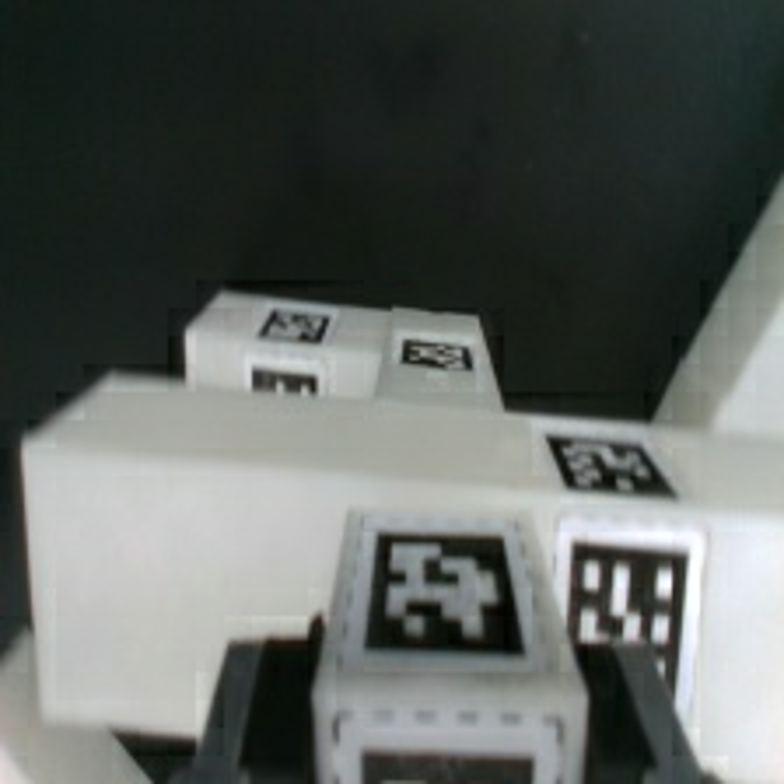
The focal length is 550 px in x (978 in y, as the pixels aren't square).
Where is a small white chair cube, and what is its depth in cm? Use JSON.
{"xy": [239, 341], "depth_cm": 16.3}
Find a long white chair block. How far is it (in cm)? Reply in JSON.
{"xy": [169, 523], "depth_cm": 10.3}
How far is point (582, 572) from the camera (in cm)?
10.4
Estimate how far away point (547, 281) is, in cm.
19.2
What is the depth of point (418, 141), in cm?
18.9
